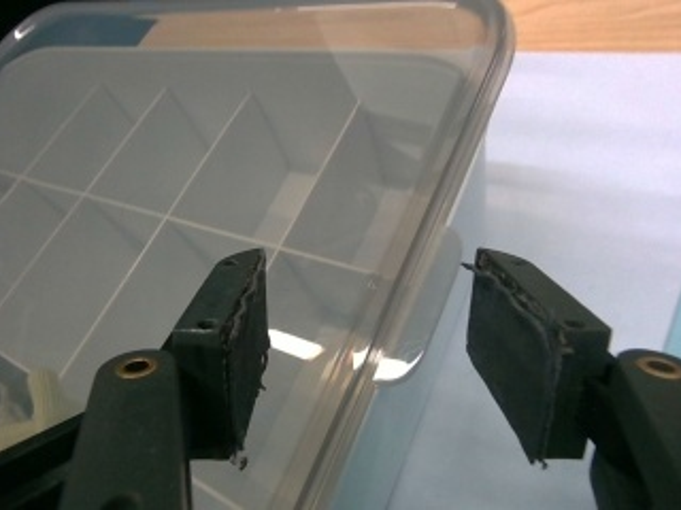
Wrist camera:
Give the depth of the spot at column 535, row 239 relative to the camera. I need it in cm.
19.8 cm
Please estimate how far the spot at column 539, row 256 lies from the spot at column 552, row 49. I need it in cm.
15.1 cm
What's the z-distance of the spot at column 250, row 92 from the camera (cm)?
22.3 cm
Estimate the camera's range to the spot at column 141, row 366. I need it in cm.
6.8 cm
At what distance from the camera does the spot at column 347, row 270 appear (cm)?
15.4 cm
